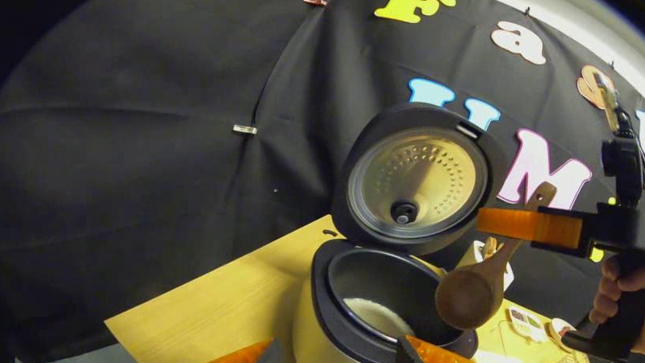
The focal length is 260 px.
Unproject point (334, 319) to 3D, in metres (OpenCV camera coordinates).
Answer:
(0.010, 0.146, 0.207)

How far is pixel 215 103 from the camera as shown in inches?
28.89

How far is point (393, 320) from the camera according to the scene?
34.4 centimetres

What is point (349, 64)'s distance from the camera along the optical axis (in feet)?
2.836

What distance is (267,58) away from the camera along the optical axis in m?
0.842

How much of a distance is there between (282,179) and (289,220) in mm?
179

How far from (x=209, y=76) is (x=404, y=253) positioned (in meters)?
0.752

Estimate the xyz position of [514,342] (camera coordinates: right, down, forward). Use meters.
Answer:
(0.493, 0.439, 0.379)

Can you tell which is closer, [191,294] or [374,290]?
[191,294]

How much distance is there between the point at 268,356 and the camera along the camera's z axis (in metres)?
0.099

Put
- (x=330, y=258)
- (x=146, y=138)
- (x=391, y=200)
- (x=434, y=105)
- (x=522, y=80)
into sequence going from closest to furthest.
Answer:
(x=434, y=105)
(x=330, y=258)
(x=391, y=200)
(x=146, y=138)
(x=522, y=80)

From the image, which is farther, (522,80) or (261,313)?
(522,80)

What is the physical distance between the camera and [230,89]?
0.766m

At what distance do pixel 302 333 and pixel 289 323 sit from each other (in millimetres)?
123

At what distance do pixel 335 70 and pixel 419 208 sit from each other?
0.736 meters

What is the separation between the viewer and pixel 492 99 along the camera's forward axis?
28.07 inches

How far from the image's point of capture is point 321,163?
0.910 meters

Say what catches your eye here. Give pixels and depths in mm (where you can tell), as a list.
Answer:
- open rice cooker (381, 309): 361 mm
- wooden spoon (473, 292)
